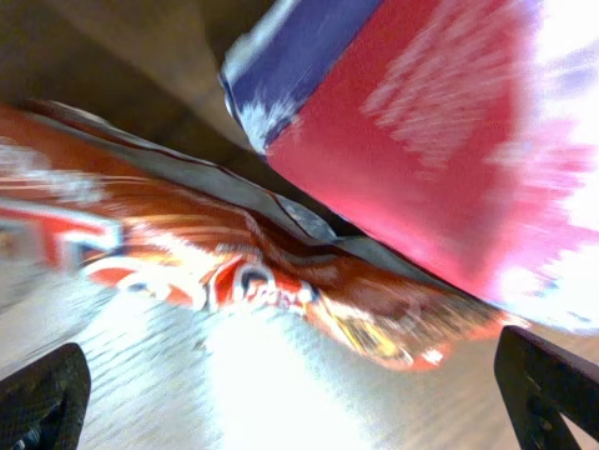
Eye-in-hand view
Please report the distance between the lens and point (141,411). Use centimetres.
~15.0 cm.
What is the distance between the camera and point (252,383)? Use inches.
~6.3 in.
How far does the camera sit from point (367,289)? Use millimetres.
~128 mm.
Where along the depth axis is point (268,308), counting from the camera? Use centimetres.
~14.9 cm.
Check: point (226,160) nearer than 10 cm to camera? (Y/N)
N.
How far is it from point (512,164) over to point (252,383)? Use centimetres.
~12.5 cm.
